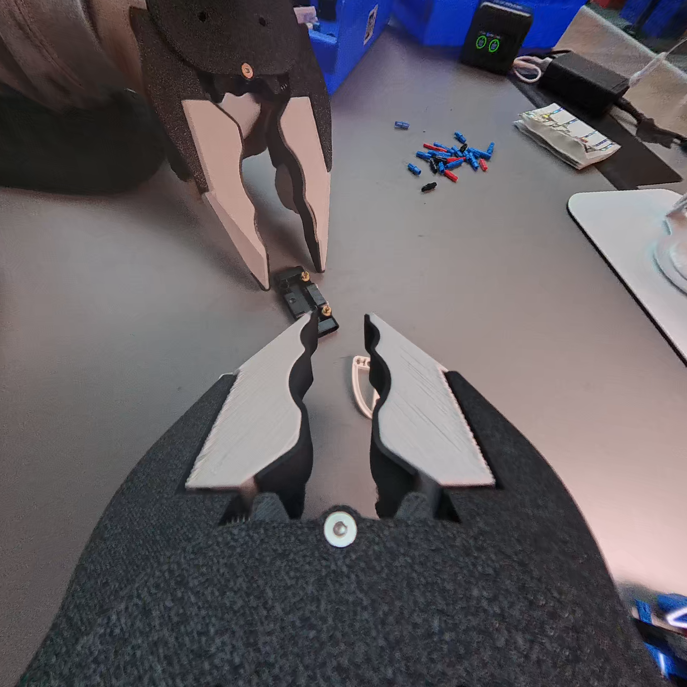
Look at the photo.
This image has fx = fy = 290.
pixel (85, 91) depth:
21.2 centimetres
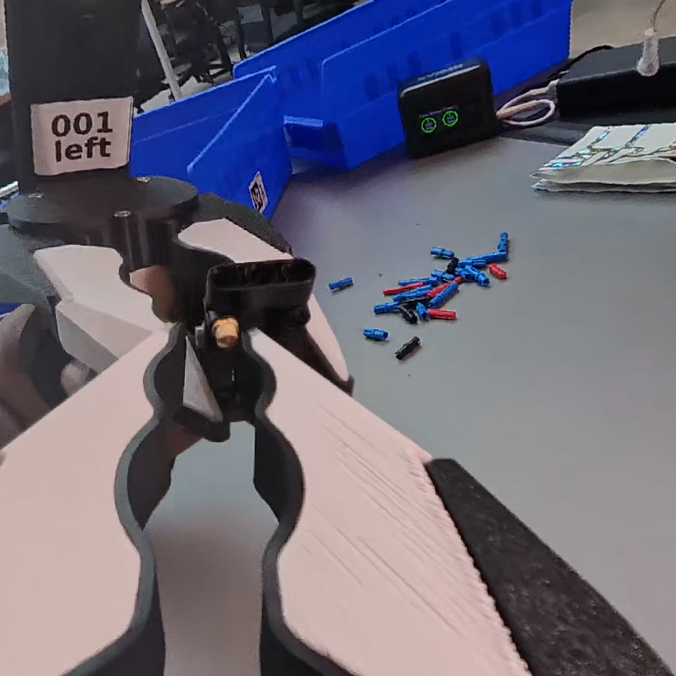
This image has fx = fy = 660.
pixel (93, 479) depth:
8.6 centimetres
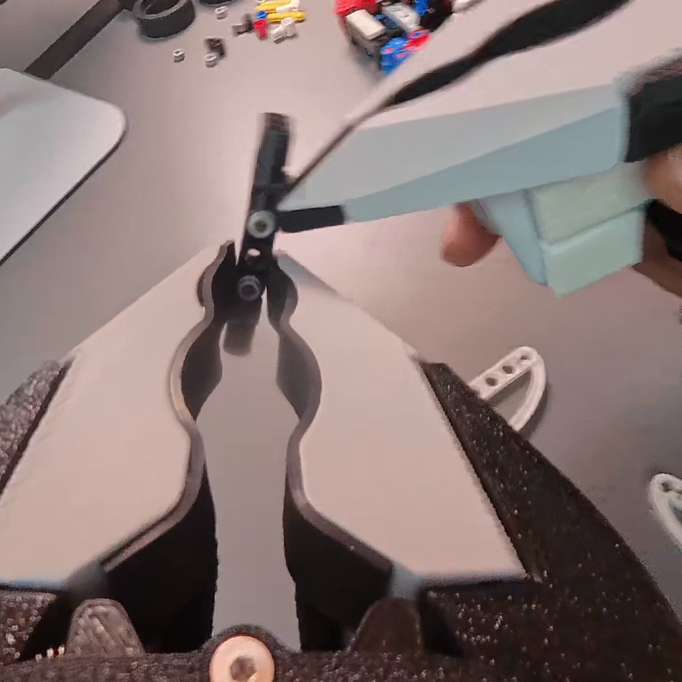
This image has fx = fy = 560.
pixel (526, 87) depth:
10.3 centimetres
